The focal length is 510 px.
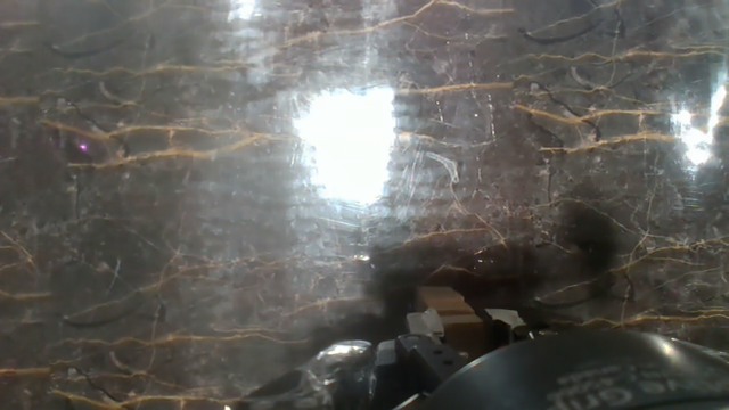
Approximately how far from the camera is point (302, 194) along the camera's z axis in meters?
0.284

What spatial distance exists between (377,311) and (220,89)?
0.489ft

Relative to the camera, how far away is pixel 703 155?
288 mm

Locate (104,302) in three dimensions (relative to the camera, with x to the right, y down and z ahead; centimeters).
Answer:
(-14.5, 5.1, 28.2)

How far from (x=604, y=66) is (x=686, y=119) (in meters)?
0.054

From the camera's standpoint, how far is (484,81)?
0.285 m

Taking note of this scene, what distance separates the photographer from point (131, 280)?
0.282 m

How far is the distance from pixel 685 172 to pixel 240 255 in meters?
0.250

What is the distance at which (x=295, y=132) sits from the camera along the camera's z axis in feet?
0.929

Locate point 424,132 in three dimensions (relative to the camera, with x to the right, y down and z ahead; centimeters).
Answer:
(2.9, -4.2, 28.4)

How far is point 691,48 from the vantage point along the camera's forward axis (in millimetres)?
288

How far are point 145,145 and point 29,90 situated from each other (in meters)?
0.069

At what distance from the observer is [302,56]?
0.283 meters

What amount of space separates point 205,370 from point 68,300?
83 mm

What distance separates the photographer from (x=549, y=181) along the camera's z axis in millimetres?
286

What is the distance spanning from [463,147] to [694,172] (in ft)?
0.425

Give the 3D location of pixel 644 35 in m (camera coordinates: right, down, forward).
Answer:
(0.151, -0.096, 0.287)

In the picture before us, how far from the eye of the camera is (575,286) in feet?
0.941
